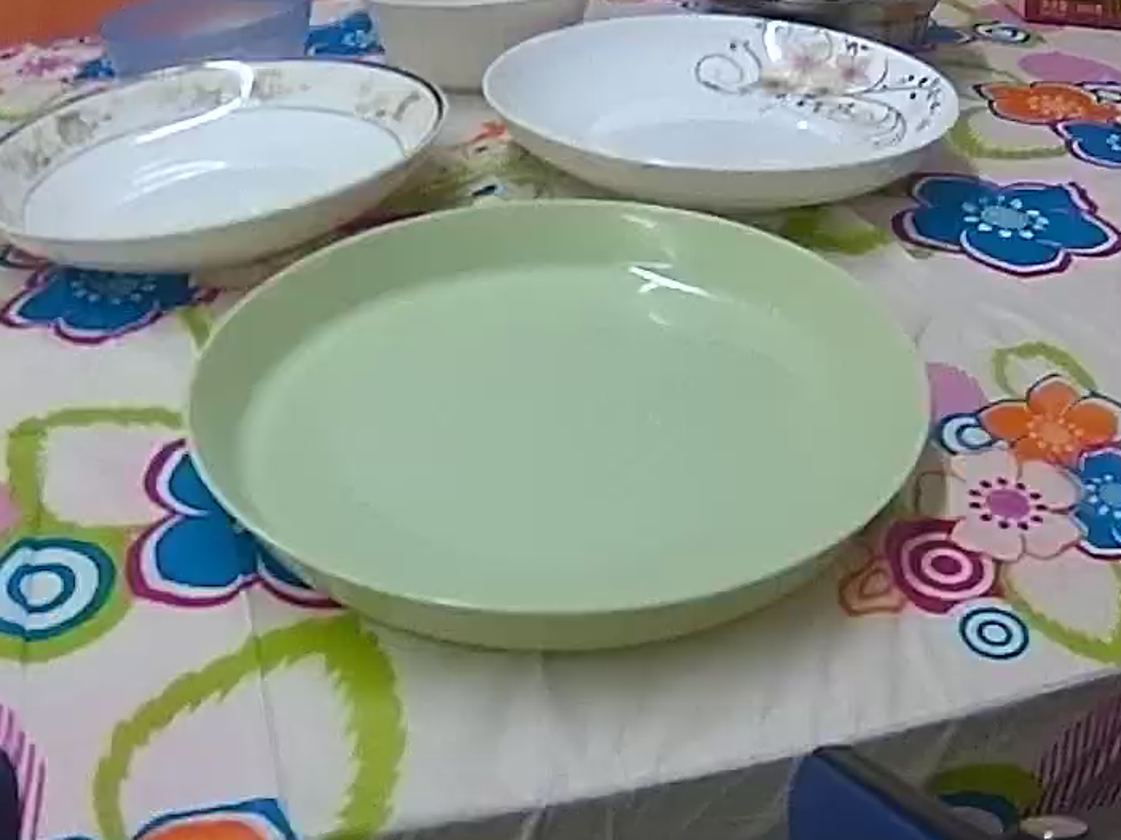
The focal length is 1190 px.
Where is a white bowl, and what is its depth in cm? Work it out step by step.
Location: (472, 8)
Endpoints: (371, 23), (582, 17)
Size in the image = √((582 - 371)² + (23 - 17)²) = 211 px
True size ≈ 9.1 cm
Depth = focal length × true size / size in the image = 1190 × 9.1 / 211 = 51.3 cm
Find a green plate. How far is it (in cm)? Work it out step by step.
Location: (560, 427)
Endpoints: (188, 426), (928, 426)
Size in the image = 928 - 188 = 740 px
True size ≈ 17.7 cm
Depth = focal length × true size / size in the image = 1190 × 17.7 / 740 = 28.5 cm
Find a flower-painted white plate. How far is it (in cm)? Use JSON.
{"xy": [719, 112], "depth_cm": 46.8}
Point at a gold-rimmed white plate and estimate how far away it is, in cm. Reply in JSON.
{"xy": [206, 164], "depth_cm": 45.5}
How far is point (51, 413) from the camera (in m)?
0.324
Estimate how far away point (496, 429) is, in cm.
30.1
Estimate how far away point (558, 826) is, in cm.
20.9
